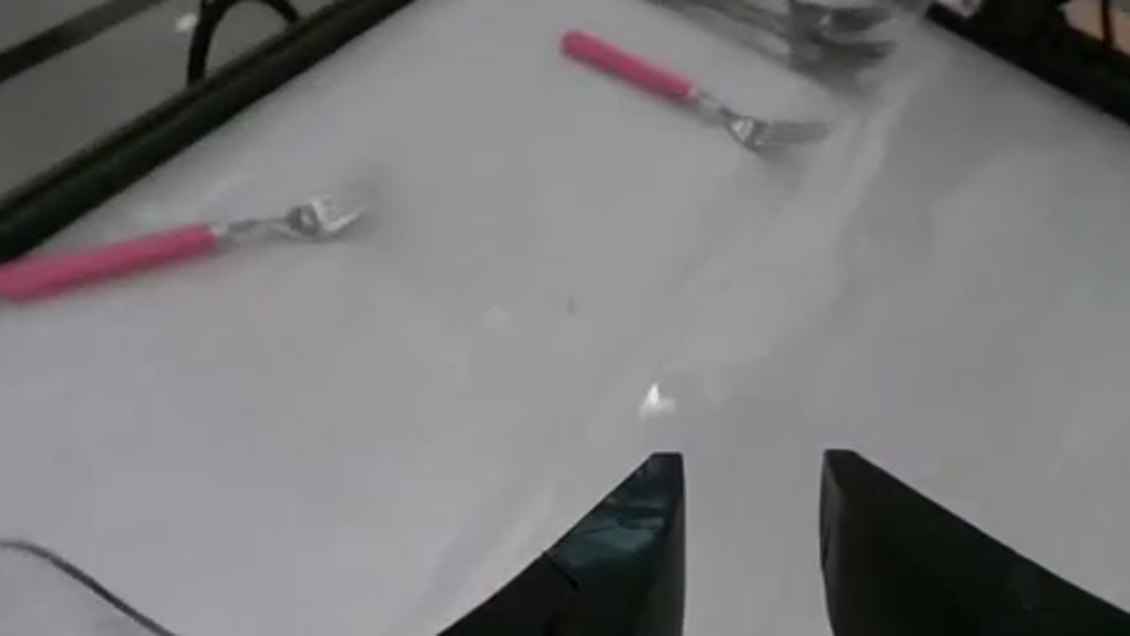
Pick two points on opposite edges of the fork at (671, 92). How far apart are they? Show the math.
True size ≈ 17.5 cm
Edges: (563, 51), (803, 143)
Apparent size = √((803 − 563)² + (143 − 51)²) = 257 px
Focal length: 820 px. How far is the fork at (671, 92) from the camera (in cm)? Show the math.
Distance from the camera = focal length × true size ÷ apparent size = 820 × 17.5 ÷ 257 = 55.8 cm
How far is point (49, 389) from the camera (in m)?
0.359
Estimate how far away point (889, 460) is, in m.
0.433
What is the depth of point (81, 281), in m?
0.386
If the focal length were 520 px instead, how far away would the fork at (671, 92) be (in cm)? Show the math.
Distance from the camera = focal length × true size ÷ apparent size = 520 × 17.5 ÷ 257 = 35.4 cm
